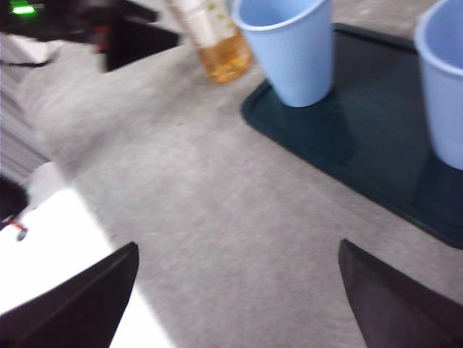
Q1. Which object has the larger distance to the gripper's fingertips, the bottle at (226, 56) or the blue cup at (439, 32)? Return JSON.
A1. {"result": "bottle"}

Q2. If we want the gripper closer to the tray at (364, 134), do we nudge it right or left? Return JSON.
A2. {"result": "right"}

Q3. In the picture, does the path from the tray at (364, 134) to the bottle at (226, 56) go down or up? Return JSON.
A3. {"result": "up"}

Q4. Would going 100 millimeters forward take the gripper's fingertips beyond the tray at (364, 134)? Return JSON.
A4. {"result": false}

